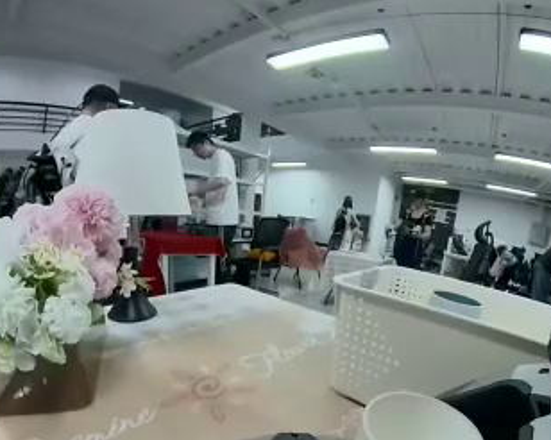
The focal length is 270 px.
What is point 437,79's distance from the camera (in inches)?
113.90

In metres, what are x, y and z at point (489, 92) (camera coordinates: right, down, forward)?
(2.448, -1.696, 2.754)

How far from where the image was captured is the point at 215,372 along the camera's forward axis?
0.31m

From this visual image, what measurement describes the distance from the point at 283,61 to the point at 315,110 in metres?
1.62

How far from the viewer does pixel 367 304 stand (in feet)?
0.85

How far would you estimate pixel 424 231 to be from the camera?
312.3 cm

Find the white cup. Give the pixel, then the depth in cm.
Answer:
(423, 426), 13.1 cm

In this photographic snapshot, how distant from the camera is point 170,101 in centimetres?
469.6

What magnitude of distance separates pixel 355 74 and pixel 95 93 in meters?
2.87

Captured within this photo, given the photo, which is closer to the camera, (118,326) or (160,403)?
(160,403)

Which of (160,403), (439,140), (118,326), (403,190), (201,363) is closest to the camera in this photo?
(160,403)

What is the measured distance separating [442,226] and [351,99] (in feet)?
9.47

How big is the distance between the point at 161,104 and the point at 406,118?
3.92 meters

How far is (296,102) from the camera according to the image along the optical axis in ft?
14.39

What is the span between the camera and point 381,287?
419mm

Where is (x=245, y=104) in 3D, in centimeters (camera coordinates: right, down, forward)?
(-46.4, -183.7, 437.9)

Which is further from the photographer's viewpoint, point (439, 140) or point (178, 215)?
point (439, 140)

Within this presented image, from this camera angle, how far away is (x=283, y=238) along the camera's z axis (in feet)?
10.75
